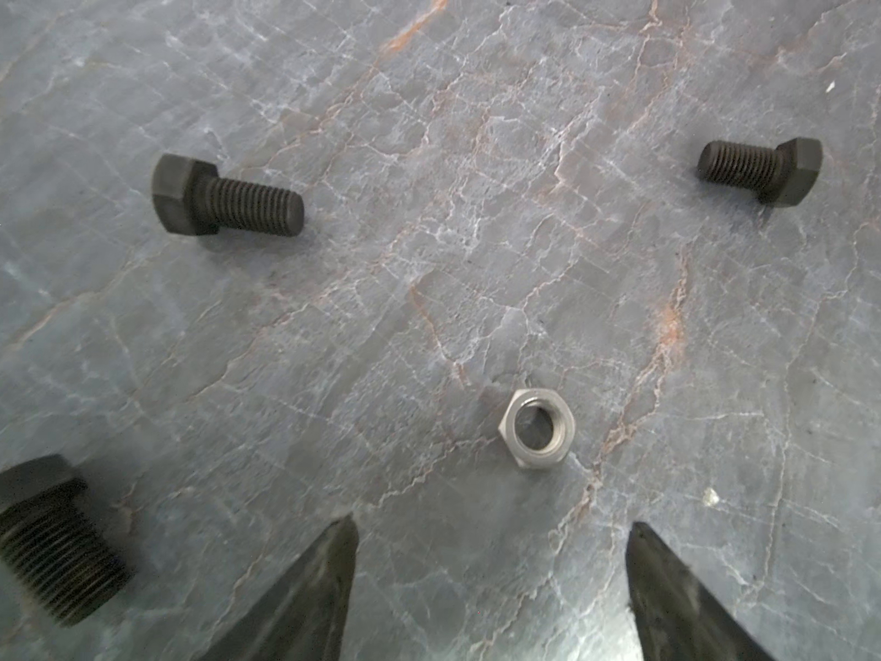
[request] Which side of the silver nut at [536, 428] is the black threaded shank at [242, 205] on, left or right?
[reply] Left.
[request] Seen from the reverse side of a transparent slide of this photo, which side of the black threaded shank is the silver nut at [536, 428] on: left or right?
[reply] Left.
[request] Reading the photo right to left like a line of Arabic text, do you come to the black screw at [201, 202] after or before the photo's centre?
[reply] After.
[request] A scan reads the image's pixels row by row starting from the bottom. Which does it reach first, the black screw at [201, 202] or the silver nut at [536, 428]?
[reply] The silver nut.
